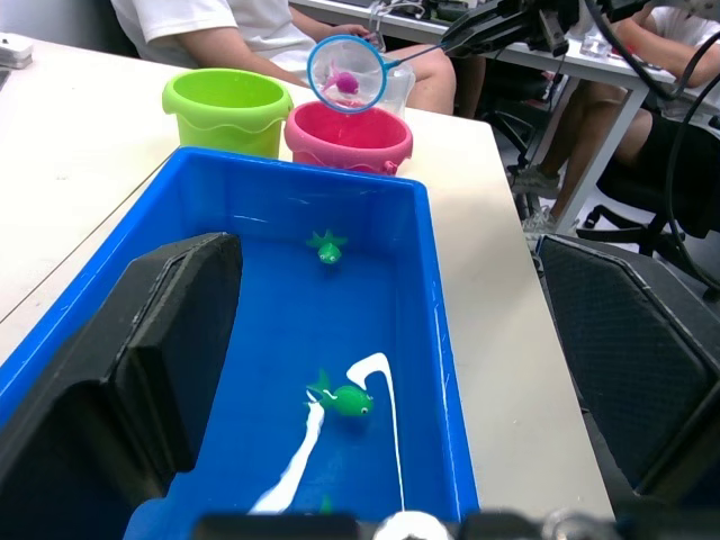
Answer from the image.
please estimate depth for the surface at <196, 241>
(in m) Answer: 0.082 metres
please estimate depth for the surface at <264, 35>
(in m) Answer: 0.890 metres
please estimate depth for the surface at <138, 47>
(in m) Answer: 0.830 metres
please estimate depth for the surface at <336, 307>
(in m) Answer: 0.311 metres
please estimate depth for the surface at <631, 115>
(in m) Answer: 1.109 metres
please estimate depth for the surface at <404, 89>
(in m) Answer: 0.473 metres
